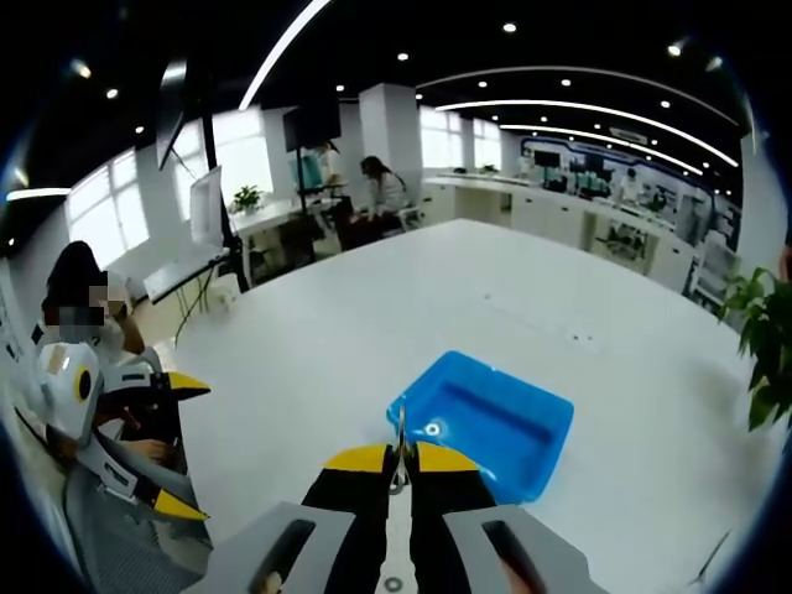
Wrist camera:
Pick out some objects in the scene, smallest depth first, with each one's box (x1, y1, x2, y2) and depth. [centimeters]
blue plastic tray: [387, 351, 574, 504], 25.8 cm
computer monitor: [191, 166, 223, 248], 55.3 cm
computer monitor: [283, 97, 342, 152], 130.5 cm
white cabinet: [544, 203, 585, 249], 199.2 cm
gray office chair: [397, 205, 422, 231], 221.2 cm
white cabinet: [511, 194, 548, 236], 224.9 cm
green leafy plant: [231, 186, 261, 213], 238.1 cm
white cabinet: [418, 184, 455, 225], 314.0 cm
computer monitor: [585, 153, 604, 172], 341.0 cm
computer monitor: [533, 151, 561, 168], 396.1 cm

